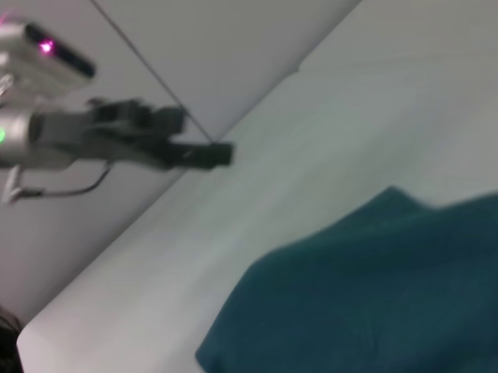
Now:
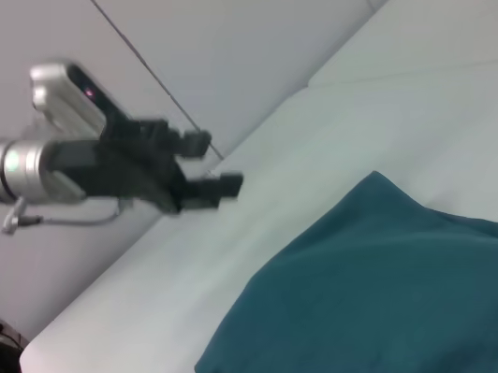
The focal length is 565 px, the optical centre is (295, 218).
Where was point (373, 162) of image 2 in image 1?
[365, 150]
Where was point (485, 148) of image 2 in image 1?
[474, 138]
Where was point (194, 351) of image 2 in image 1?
[191, 337]
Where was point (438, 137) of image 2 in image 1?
[429, 126]
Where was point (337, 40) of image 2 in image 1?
[328, 23]
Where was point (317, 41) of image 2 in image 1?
[308, 24]
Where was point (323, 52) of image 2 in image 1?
[314, 35]
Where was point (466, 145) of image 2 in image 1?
[456, 135]
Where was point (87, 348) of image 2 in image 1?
[85, 333]
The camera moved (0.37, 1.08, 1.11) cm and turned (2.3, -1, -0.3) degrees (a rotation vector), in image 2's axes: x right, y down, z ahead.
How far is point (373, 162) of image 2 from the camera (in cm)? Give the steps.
In image 1: (365, 150)
Lens distortion: small
Corrected for the turn = (365, 150) rotated by (-2.3, 1, 0.3) degrees = (375, 173)
Parallax in y = 173 - 162 = 11 px
Pixels from centre = 173 - 218 = -45 px
Depth = (focal length * move down - pixels from centre * move ahead) / parallax = (565 * 1.08 - (-45) * 1.11) / 11 = (610.2 - (-49.95)) / 11 = 660.15 / 11 = 60.0 cm
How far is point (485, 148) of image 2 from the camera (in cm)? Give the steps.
In image 1: (474, 138)
Lens distortion: small
Corrected for the turn = (474, 138) rotated by (-2.3, 1, 0.3) degrees = (484, 162)
Parallax in y = 162 - 148 = 14 px
Pixels from centre = 162 - 218 = -56 px
Depth = (focal length * move down - pixels from centre * move ahead) / parallax = (565 * 1.08 - (-56) * 1.11) / 14 = (610.2 - (-62.16)) / 14 = 672.36 / 14 = 48.0 cm
